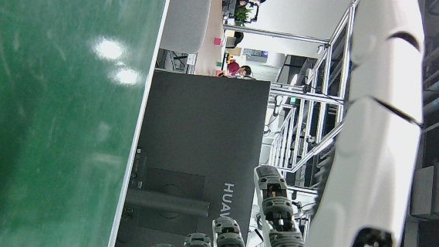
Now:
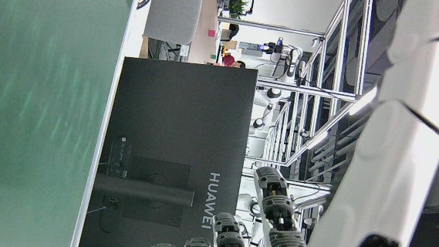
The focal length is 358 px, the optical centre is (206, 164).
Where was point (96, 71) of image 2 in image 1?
[130, 95]
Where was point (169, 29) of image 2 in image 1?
[176, 39]
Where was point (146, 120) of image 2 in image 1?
[160, 132]
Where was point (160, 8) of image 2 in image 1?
[168, 18]
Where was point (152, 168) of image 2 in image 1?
[167, 179]
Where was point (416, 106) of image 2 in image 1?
moved
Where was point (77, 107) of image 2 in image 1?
[115, 131]
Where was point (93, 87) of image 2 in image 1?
[128, 110]
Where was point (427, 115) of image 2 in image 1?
moved
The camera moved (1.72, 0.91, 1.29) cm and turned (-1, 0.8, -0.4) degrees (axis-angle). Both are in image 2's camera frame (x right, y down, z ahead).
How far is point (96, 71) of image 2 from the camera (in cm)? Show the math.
In image 1: (130, 95)
Lens distortion: small
Corrected for the turn = (130, 95) rotated by (1, -0.8, 0.4) degrees = (125, 88)
Disparity in x = 125 - 96 = 29 px
Pixels from centre = 125 - 206 = -81 px
Depth = (focal length × move right - pixels from centre × move ahead) / disparity = (358 × 1.72 - (-81) × 1.29) / 29 = (615.76 - (-104.49)) / 29 = 720.25 / 29 = 24.8 cm
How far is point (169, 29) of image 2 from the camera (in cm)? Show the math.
In image 1: (176, 39)
Lens distortion: small
Corrected for the turn = (176, 39) rotated by (1, -0.8, 0.4) degrees = (172, 32)
Disparity in x = 172 - 169 = 3 px, too small to triangulate
Depth by eye ≈ 168.5 cm
